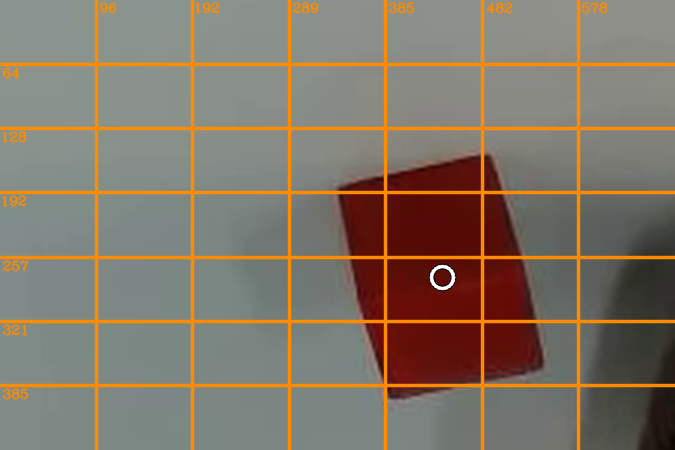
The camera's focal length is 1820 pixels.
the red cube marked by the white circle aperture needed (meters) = 0.049
